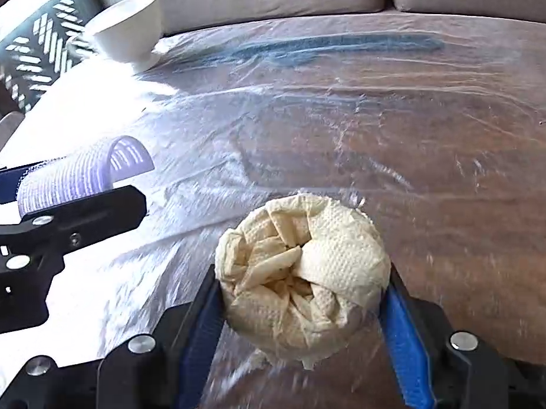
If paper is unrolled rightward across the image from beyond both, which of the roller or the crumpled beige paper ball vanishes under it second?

The crumpled beige paper ball

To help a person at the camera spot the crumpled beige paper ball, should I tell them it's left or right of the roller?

Right

